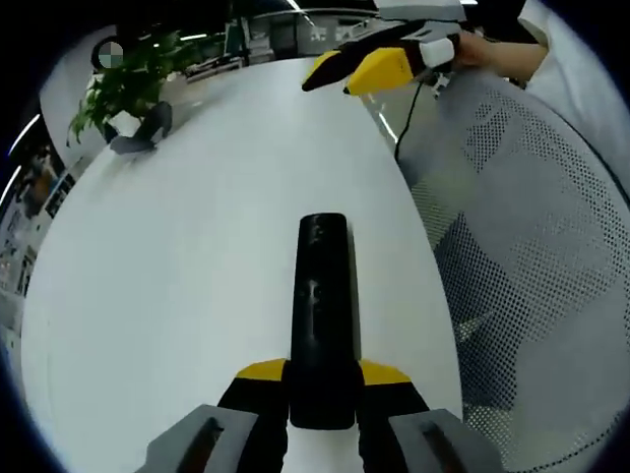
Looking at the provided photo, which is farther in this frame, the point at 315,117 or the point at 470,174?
the point at 315,117

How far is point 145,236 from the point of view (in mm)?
194

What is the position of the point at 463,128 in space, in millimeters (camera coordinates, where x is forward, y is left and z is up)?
(152, -141, 109)

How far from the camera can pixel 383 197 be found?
0.20 m

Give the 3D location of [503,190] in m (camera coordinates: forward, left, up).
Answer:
(0.118, -0.148, 0.041)

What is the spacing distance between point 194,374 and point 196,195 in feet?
0.62

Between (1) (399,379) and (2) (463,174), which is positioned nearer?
(1) (399,379)

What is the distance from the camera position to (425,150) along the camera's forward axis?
20.0 cm

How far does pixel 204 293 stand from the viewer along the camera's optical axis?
0.15m

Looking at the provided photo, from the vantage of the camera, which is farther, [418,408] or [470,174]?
[470,174]

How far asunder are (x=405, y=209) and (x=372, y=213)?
3.4 centimetres

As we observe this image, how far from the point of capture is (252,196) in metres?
0.21

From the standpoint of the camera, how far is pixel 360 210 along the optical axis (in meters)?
0.19

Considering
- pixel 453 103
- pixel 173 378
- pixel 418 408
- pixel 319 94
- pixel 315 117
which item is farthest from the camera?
pixel 319 94

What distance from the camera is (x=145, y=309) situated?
0.468 feet

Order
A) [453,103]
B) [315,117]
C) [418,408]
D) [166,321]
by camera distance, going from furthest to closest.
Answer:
1. [315,117]
2. [453,103]
3. [166,321]
4. [418,408]

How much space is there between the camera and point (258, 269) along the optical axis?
162mm

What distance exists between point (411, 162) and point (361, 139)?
0.08m

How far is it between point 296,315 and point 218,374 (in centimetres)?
7.4

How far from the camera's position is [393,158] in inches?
9.39

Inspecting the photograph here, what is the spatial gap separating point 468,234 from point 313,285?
13.9cm

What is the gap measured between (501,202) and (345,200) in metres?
0.14

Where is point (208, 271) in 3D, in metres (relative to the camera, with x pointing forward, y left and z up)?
(0.163, 0.089, -0.027)
